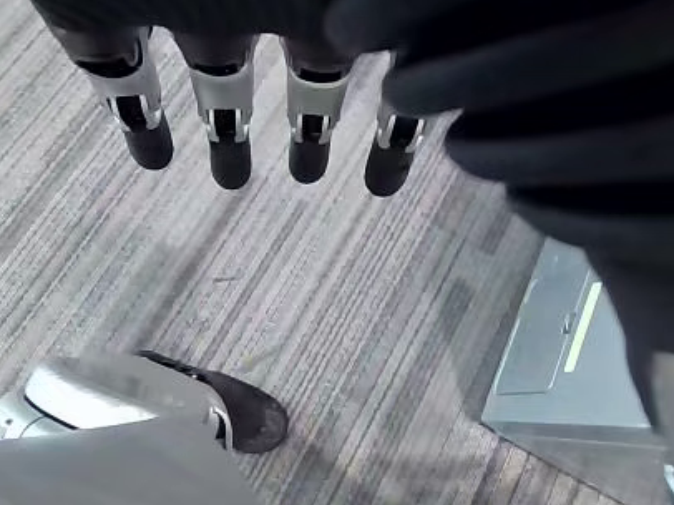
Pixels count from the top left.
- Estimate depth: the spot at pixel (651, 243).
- Roughly 73 millimeters from the viewpoint.
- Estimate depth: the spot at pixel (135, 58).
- Roughly 122 millimeters from the viewpoint.
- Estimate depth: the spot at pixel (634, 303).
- Roughly 90 millimeters from the viewpoint.
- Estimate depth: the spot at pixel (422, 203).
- Roughly 627 millimeters from the viewpoint.
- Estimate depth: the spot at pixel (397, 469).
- Roughly 539 millimeters from the viewpoint.
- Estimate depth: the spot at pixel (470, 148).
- Roughly 73 millimeters from the viewpoint.
